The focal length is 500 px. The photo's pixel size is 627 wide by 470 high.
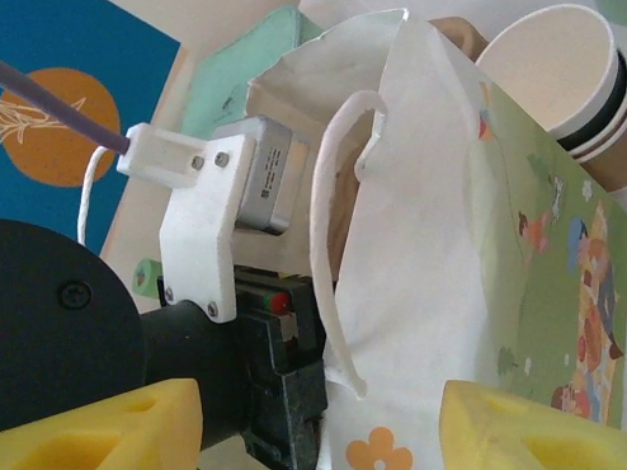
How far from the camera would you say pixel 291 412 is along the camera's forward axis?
0.169m

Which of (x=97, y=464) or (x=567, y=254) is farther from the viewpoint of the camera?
(x=567, y=254)

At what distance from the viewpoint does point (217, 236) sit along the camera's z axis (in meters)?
0.180

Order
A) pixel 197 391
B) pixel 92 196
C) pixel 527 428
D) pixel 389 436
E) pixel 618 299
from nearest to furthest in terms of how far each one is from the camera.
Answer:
pixel 527 428 < pixel 197 391 < pixel 389 436 < pixel 618 299 < pixel 92 196

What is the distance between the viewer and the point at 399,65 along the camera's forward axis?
190 millimetres

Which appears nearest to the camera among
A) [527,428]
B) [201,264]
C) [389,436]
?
[527,428]

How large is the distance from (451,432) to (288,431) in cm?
9.4

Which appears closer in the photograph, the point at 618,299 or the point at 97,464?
the point at 97,464

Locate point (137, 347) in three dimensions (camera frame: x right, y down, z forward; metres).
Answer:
(-0.039, 0.025, 0.110)

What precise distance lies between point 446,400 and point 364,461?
0.295 feet

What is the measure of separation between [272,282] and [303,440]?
0.056 m

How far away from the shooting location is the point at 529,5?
0.469m

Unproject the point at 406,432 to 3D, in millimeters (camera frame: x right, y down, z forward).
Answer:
(30, 63, 161)

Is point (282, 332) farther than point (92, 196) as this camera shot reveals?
No

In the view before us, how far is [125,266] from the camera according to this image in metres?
0.765

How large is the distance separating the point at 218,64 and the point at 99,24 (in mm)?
169

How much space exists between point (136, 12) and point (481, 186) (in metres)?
0.682

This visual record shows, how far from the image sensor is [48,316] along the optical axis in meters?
0.098

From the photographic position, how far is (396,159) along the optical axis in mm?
184

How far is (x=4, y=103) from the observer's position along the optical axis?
0.631 metres

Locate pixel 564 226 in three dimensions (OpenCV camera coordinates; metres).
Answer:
(0.126, -0.004, 0.249)

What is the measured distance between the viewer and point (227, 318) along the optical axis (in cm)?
18.4
